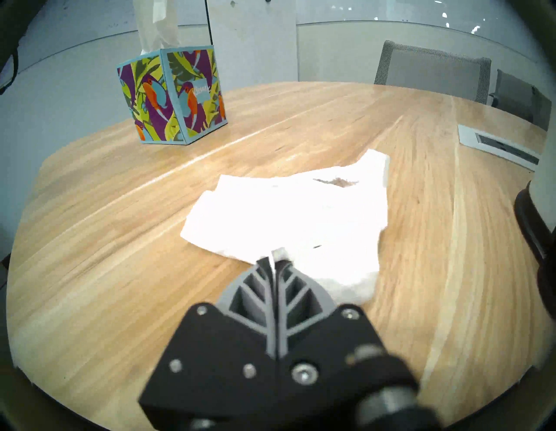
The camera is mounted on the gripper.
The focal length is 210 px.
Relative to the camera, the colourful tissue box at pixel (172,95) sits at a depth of 261 mm.
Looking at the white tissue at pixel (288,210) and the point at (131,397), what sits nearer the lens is the point at (131,397).
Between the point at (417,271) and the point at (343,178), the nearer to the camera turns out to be the point at (417,271).
